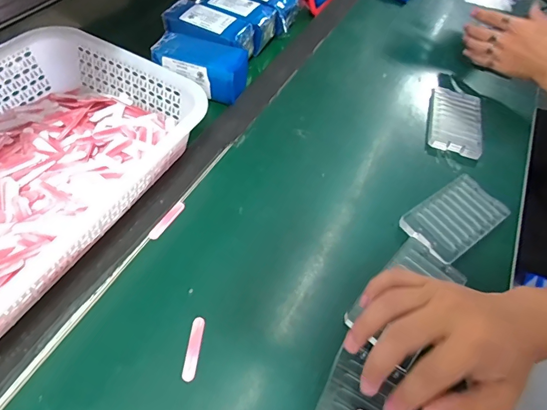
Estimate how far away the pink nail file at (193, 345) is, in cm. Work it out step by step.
Edge pixels: (200, 316), (186, 383)
True span: about 5.9 cm
Apparent span = sqrt((200 - 186)^2 + (383 - 316)^2) = 68 px
Focal length: about 390 px
Distance from the camera = focal length * true span / apparent span = 390 * 5.9 / 68 = 33.8 cm
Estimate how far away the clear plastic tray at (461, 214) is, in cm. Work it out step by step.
Edge pixels: (420, 244), (485, 190)
True span: about 9.6 cm
Apparent span = sqrt((485 - 420)^2 + (244 - 190)^2) = 85 px
Distance from the camera = focal length * true span / apparent span = 390 * 9.6 / 85 = 44.0 cm
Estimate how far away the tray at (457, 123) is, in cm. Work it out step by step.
Edge pixels: (460, 91), (460, 156)
True span: about 9.4 cm
Apparent span = 156 - 91 = 65 px
Distance from the camera = focal length * true span / apparent span = 390 * 9.4 / 65 = 56.4 cm
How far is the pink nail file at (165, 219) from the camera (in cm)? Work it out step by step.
Edge pixels: (183, 202), (149, 240)
True span: about 5.4 cm
Apparent span = sqrt((183 - 149)^2 + (240 - 202)^2) = 51 px
Distance from the camera = focal length * true span / apparent span = 390 * 5.4 / 51 = 41.3 cm
